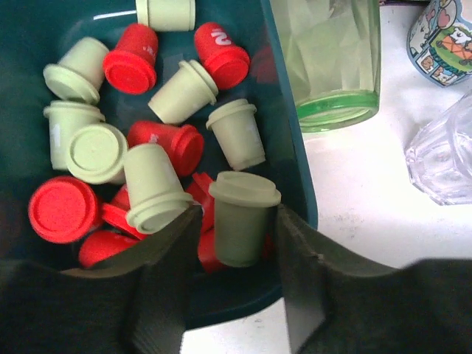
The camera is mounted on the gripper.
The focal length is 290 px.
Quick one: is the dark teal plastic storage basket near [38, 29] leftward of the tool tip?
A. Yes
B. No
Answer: A.
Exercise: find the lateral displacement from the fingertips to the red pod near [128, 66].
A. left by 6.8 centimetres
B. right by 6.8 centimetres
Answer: A.
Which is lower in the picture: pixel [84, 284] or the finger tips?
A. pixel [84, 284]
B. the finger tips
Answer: A.
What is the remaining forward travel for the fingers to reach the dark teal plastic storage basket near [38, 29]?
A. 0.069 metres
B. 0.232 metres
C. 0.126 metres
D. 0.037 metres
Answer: C.
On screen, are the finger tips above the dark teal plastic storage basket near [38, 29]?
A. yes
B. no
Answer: B.
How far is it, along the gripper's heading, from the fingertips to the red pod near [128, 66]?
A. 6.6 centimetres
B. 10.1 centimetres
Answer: B.
